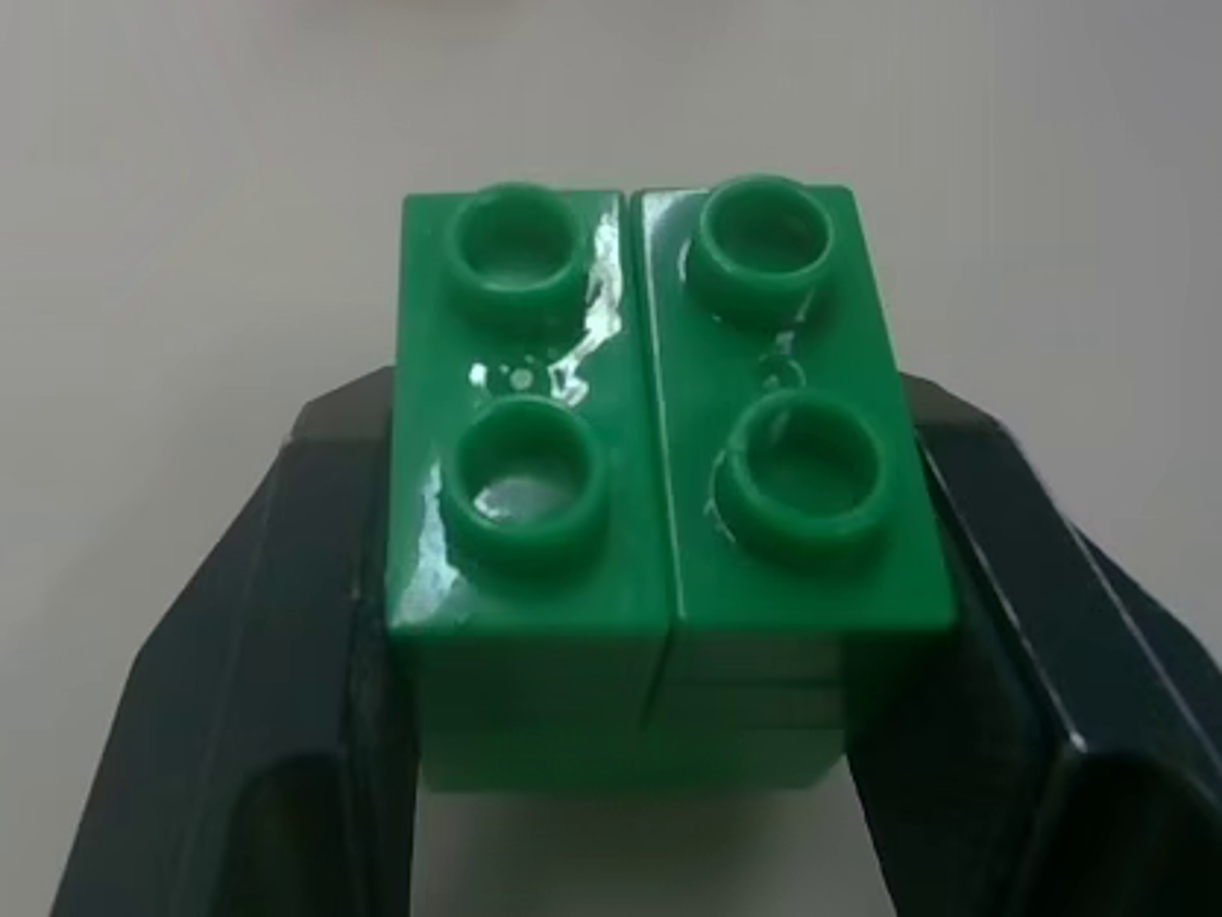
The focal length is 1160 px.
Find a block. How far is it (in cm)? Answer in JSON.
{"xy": [526, 540], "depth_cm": 6.5}
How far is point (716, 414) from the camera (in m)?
0.073
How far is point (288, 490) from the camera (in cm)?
7.3
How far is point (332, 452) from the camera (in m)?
0.076
